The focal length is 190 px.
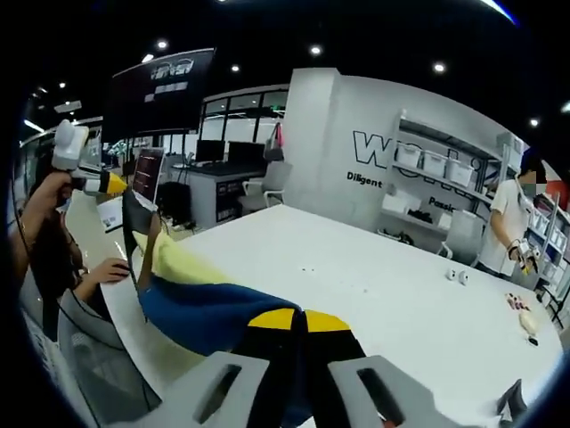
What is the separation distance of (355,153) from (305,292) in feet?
8.115

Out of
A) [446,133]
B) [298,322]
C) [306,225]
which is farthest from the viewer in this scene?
[446,133]

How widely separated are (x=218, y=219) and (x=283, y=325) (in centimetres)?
246.8

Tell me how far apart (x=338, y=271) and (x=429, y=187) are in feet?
7.870

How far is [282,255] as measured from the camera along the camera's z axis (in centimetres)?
71.3

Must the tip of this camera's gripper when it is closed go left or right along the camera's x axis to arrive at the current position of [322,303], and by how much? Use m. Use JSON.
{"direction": "right", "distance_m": 0.064}

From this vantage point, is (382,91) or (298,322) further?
(382,91)

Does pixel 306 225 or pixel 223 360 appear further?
pixel 306 225

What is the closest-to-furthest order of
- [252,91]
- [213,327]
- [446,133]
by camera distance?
[213,327]
[446,133]
[252,91]

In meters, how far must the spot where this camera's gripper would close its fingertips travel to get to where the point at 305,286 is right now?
0.459

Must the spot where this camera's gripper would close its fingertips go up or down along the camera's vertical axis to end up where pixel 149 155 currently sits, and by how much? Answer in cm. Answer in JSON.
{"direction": "up", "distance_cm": 35.2}

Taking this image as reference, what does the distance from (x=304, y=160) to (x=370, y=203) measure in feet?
3.801

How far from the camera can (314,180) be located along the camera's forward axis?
8.723 ft

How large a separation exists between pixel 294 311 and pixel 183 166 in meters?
3.084

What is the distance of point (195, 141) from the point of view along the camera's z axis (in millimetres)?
4246

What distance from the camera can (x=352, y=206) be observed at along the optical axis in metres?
1.246

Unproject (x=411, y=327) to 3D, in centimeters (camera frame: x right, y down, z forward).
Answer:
(34.3, 31.2, 41.7)

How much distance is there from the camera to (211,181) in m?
2.103

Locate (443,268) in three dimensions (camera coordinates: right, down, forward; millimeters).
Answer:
(788, 247, 763)

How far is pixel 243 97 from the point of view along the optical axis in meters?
3.415

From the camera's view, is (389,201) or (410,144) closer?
(389,201)

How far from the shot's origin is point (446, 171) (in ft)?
5.172

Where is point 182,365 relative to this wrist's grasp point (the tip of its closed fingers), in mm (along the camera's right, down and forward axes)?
(-243, 232, 116)

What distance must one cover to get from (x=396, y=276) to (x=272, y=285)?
499 mm

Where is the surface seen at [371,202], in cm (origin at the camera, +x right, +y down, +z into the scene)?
(110.5, -29.4, 259.5)

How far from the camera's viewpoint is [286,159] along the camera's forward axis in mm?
2713

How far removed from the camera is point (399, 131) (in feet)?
7.036
